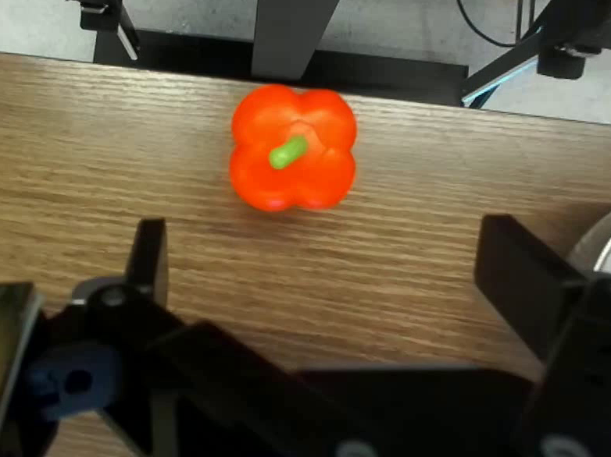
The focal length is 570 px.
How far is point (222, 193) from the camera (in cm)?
26.2
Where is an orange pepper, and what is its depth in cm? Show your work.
Pixel: (296, 150)
Edge pixels: (235, 146), (349, 149)
Apparent size = √((349 − 235)² + (149 − 146)²) = 114 px
Actual size ≈ 4.0 cm
Depth = focal length × actual size ÷ apparent size = 570 × 4.0 ÷ 114 = 20.0 cm
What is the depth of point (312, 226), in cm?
26.0
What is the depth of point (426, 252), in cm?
25.8
